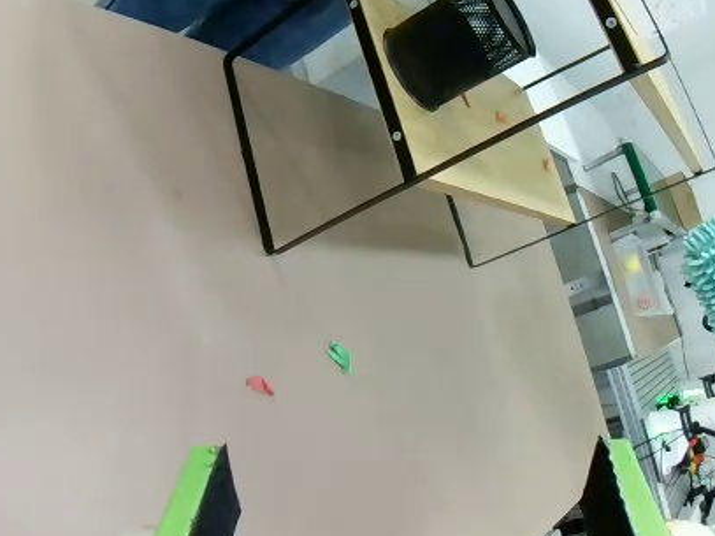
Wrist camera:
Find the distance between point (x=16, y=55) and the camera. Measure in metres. Point (x=16, y=55) is at a depth of 0.434m.
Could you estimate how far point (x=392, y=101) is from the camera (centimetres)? The z-distance from the camera to point (x=392, y=101) is 49.5cm.
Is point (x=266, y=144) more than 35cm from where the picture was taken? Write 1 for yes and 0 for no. 1
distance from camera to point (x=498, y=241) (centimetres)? The estimated depth of point (x=498, y=241) from the camera is 107.2cm.
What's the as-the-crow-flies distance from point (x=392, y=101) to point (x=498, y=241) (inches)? Between point (x=392, y=101) and point (x=498, y=241), the distance is 24.5in.
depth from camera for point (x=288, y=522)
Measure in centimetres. Relative to the camera, point (x=288, y=522) sits at a depth of 47.5cm.
